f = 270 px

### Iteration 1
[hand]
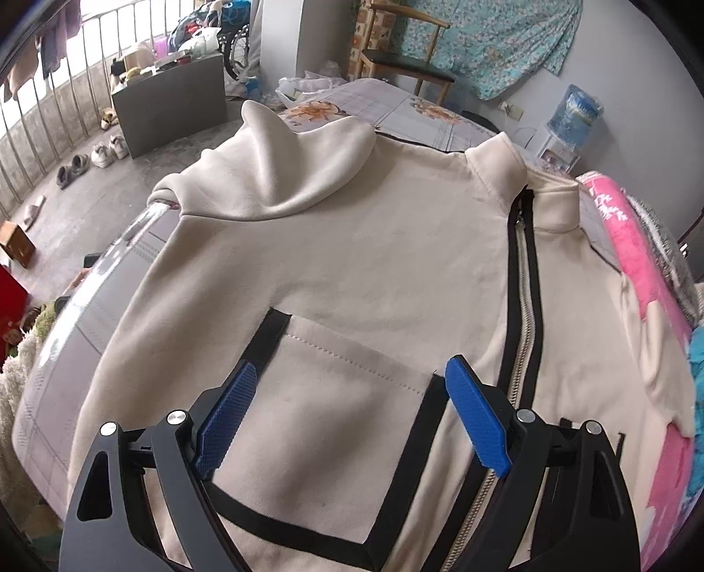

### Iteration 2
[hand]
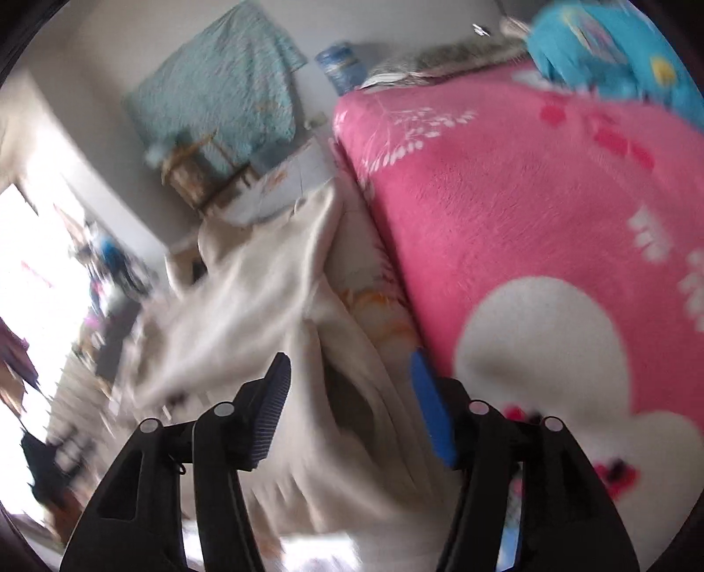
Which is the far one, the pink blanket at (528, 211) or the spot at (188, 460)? pink blanket at (528, 211)
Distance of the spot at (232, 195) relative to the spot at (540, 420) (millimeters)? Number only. 2176
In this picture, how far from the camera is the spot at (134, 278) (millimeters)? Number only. 1713
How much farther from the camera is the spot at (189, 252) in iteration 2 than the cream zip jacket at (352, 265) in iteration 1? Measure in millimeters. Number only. 221
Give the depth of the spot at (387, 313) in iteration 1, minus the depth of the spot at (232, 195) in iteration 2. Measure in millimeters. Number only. -1692
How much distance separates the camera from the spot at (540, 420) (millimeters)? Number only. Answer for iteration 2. 84
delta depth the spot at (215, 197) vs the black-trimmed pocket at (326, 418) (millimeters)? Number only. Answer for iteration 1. 69
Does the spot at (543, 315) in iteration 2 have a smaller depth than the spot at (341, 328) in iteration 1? Yes.
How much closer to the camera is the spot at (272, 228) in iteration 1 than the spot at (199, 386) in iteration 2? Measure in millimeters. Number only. 47
